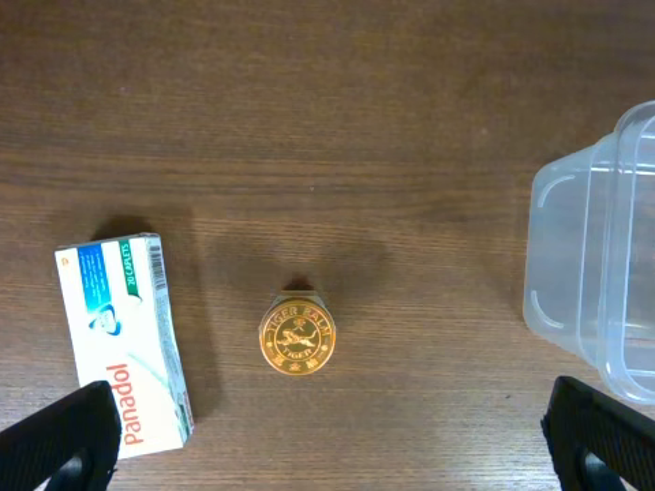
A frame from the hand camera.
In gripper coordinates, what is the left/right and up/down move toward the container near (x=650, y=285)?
210 mm to the right; 81 mm down
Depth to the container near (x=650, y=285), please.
about 295 mm
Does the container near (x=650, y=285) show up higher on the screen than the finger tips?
yes
